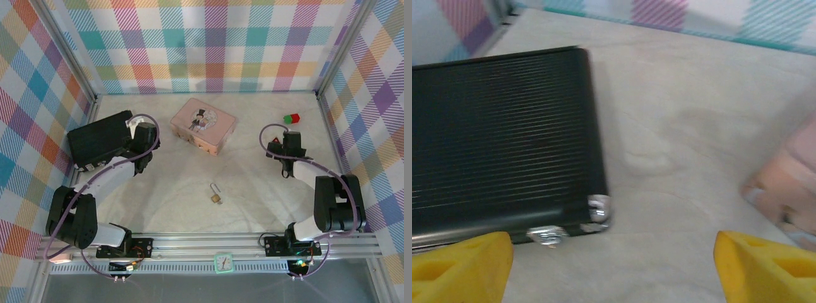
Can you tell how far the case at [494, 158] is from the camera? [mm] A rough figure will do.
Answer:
208
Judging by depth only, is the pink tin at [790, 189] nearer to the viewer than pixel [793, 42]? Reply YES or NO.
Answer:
YES.
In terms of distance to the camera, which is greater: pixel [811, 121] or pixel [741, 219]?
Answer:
pixel [741, 219]
